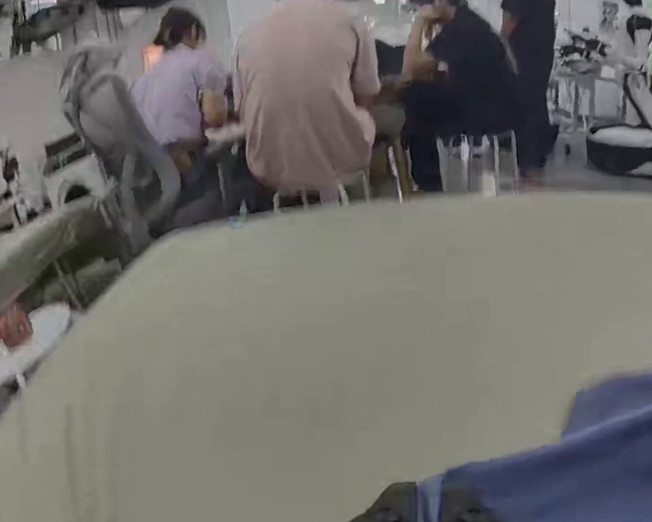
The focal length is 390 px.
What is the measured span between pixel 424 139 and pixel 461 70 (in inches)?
17.33

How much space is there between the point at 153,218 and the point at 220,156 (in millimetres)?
344

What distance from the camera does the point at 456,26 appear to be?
1.449 m

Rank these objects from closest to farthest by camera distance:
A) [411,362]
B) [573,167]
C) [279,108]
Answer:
[411,362] < [279,108] < [573,167]

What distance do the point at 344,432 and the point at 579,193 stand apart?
776 mm

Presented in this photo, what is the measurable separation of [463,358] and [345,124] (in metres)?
0.964

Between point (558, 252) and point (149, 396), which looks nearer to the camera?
point (149, 396)

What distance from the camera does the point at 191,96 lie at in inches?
57.23

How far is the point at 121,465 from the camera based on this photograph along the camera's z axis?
1.182ft

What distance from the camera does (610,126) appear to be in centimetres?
229.0

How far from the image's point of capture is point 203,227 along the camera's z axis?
1.022 m

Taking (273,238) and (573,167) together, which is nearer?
(273,238)

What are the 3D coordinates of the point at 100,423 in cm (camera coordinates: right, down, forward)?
(-30.5, 19.0, 43.3)

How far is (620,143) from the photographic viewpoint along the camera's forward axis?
7.036 ft

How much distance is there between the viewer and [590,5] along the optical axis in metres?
3.709

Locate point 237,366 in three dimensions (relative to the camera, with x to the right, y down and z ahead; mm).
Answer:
(-113, 125, 466)

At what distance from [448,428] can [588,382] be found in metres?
0.151

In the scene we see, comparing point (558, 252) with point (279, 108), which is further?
point (279, 108)

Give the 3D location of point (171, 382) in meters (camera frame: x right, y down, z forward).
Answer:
(-0.206, 0.147, 0.469)

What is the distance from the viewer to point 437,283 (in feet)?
1.740

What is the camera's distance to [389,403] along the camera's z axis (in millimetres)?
354

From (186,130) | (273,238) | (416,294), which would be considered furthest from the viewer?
(186,130)

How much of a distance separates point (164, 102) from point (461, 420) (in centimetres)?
158.6
